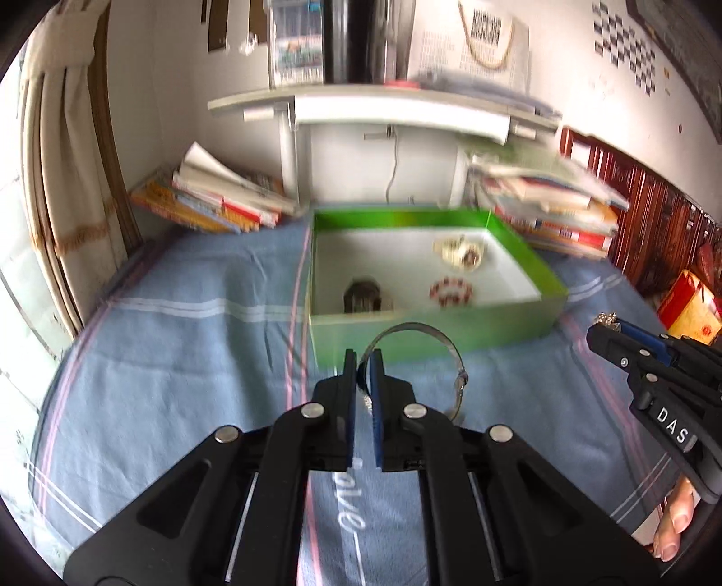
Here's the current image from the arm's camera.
How much further from the lens than pixel (425, 441) is pixel (205, 380)? Give it in centimetres.

It's 17.7 cm farther away.

How much further from the lens than pixel (378, 515) is pixel (245, 319)? Give it in centimetres.

It's 15.2 cm farther away.

How much further from the lens than pixel (580, 409) is pixel (452, 272)? Give it in centimetres.

It's 17.5 cm farther away.

What's the range from the camera to pixel (381, 94)? Give it in centimetres.

23.7 cm from the camera.

Distance between pixel (580, 409) and pixel (381, 94) please
Give it in centimetres.

About 39.8 cm.

Using depth, how far is pixel (378, 515) from pixel (452, 272)? Give it in centimetres.

Best guess: 32.0 cm.

